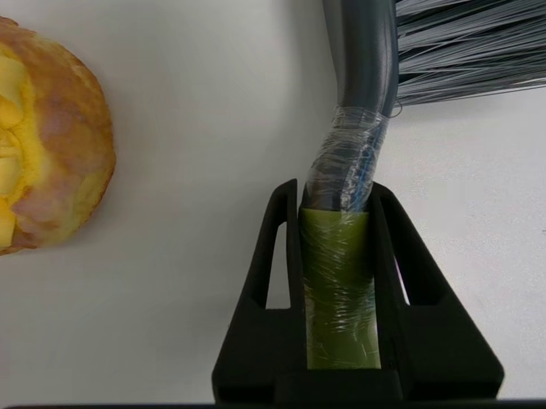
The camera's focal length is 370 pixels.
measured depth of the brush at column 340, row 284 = 10.2 centimeters
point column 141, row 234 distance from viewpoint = 14.6 centimeters
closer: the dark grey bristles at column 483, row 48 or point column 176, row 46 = the dark grey bristles at column 483, row 48
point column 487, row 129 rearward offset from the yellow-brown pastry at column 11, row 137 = 2.9 centimeters
